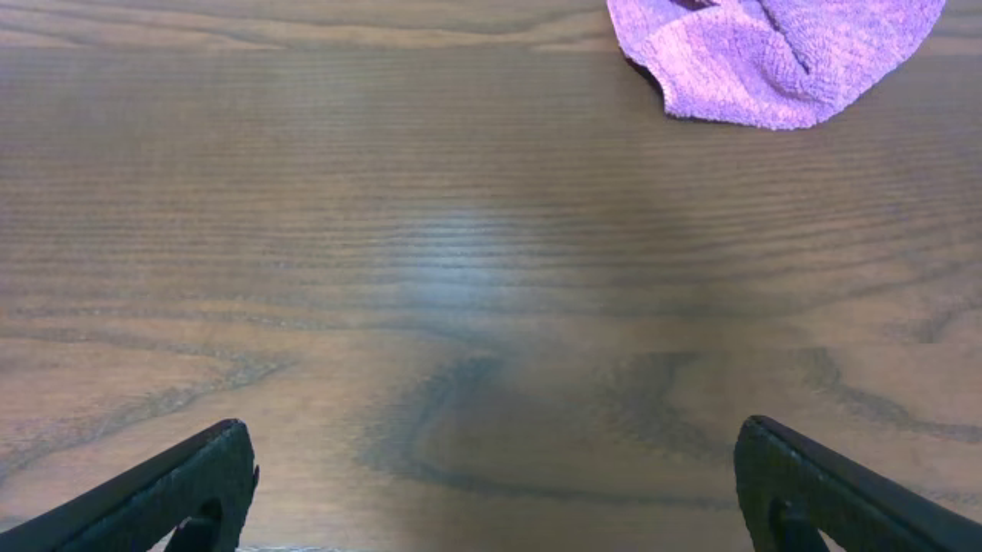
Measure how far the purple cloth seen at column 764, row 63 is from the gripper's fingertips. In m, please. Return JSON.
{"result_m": 0.254}
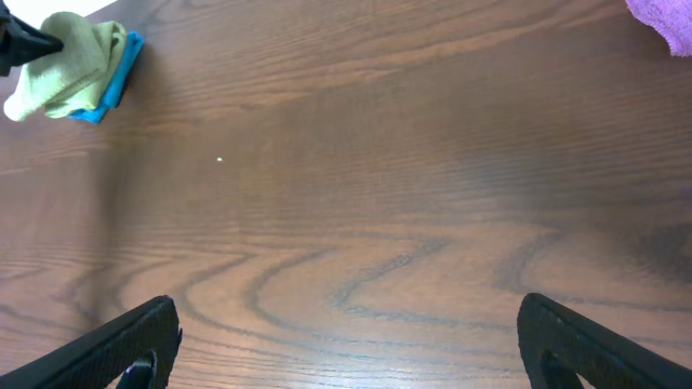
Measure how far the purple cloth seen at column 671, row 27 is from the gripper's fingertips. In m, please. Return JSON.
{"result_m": 0.328}
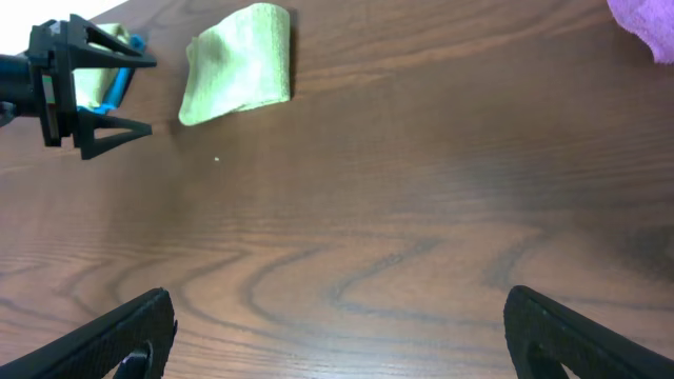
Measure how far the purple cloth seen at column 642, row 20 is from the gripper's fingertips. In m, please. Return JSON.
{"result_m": 0.339}
